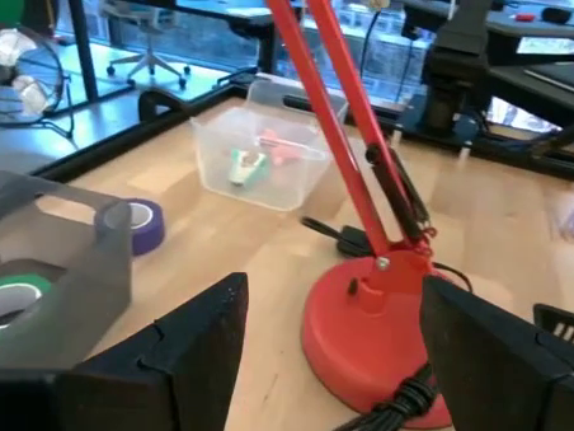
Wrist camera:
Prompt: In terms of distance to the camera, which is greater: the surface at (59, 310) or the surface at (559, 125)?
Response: the surface at (559, 125)

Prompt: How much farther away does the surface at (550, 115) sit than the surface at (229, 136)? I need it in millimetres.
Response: ~339 mm

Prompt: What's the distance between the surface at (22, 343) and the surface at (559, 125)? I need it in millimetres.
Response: ~873 mm

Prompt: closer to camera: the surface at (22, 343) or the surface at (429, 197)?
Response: the surface at (22, 343)

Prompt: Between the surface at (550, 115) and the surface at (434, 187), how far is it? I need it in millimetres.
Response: ~407 mm

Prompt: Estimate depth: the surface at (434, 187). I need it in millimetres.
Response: ~544 mm

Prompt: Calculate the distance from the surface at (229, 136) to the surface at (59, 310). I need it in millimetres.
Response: ~247 mm

